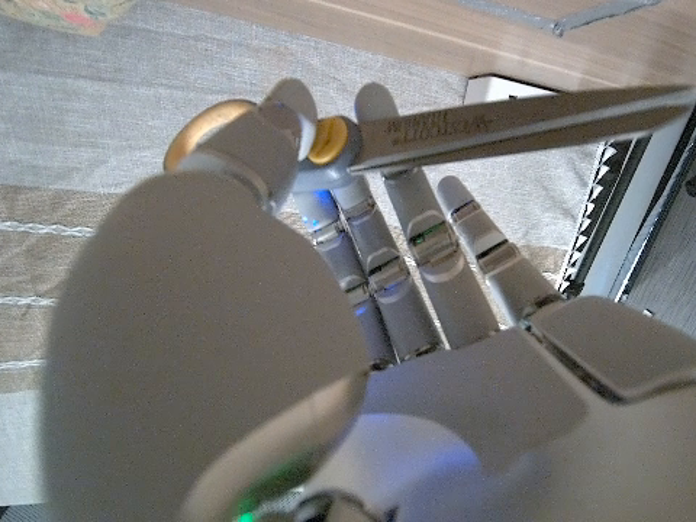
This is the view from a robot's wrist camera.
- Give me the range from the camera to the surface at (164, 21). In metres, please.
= 0.433
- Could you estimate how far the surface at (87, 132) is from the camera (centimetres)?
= 46.9
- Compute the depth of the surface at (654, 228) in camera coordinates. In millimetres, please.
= 1263
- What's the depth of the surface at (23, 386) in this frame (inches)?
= 23.5
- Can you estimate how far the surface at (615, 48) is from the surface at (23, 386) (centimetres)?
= 89.9
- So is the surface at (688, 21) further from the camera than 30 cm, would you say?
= nope
